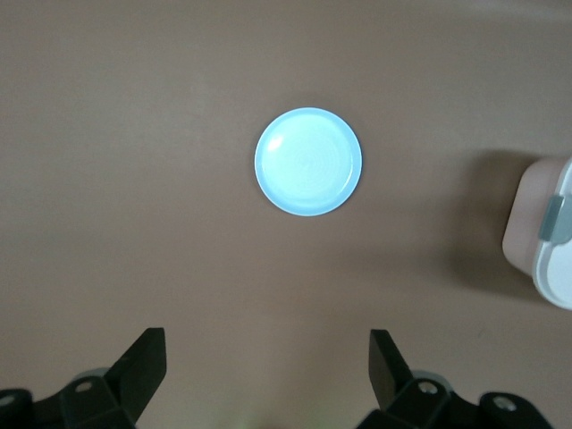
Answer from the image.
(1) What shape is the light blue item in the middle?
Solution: It is round.
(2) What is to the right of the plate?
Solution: A pale container with a lid.
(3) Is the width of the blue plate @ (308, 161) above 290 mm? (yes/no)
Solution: no
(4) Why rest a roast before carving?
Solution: Resting lets the juices settle so the meat stays moist when it is cut.
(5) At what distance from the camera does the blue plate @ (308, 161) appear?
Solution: 612 mm
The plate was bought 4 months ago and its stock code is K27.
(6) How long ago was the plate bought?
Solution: The plate was bought 4 months ago.
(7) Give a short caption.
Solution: A light blue plate and a pale lidded container rest on a plain brownish surface near a black gripper.
